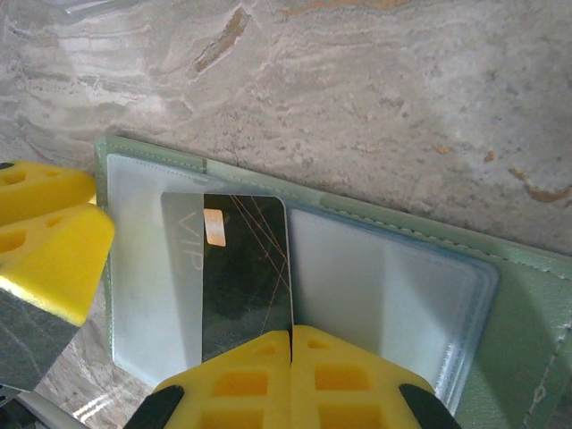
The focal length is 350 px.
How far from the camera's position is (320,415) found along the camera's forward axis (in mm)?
57

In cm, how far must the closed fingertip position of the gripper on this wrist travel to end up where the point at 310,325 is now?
0.8

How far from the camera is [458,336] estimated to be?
3.01 inches

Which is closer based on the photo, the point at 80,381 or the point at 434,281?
the point at 434,281

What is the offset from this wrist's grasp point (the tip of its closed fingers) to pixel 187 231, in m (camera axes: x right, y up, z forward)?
(-0.035, 0.030, 0.024)

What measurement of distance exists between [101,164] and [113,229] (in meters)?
0.03

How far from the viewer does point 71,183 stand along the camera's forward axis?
142 mm

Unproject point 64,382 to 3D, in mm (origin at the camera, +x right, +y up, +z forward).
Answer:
(-156, -117, 242)

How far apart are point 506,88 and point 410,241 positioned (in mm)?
36

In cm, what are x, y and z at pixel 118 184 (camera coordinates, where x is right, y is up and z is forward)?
(-6.8, 1.2, 13.9)

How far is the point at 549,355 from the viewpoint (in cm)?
7.0

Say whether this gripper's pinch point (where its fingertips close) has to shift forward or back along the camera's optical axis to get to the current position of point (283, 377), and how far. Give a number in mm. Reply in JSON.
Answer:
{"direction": "back", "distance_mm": 26}

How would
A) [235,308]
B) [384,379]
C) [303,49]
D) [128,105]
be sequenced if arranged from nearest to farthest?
[384,379], [303,49], [235,308], [128,105]

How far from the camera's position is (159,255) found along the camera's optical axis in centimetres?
13.0

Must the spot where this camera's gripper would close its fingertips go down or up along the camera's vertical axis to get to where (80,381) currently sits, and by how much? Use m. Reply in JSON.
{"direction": "down", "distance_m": 0.072}

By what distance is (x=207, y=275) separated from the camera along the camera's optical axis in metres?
0.11

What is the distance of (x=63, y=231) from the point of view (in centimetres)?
11.6

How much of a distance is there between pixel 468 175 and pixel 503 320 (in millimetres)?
31

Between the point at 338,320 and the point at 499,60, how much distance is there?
68 mm

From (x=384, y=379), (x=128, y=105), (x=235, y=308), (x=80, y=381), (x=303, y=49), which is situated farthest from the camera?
(x=80, y=381)

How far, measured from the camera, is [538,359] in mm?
71

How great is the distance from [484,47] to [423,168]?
0.03 meters

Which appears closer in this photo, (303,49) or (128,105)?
(303,49)

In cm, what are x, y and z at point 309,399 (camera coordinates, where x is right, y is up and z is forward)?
(0.4, -3.2, 6.0)

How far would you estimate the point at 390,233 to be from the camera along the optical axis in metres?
0.08

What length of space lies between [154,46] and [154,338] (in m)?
0.11
